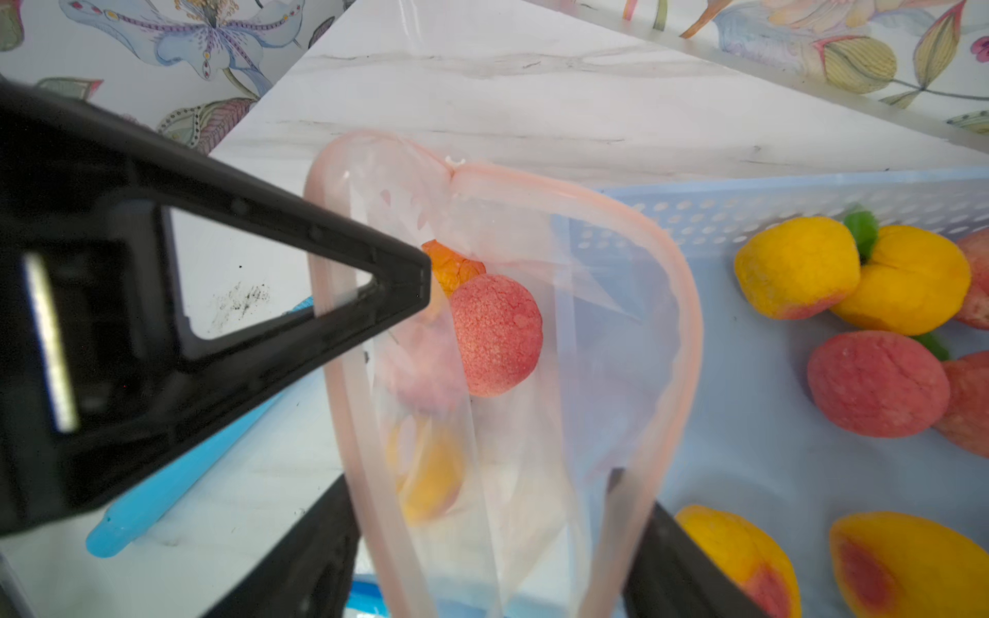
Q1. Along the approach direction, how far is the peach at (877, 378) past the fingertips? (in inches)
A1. 3.9

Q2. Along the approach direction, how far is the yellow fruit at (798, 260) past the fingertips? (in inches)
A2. 5.7

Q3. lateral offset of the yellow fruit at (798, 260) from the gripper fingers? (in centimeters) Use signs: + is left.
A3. -19.8

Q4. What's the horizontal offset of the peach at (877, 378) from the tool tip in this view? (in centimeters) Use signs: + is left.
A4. -22.8

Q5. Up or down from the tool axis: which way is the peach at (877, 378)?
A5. down

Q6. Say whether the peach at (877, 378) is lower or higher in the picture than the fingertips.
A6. higher

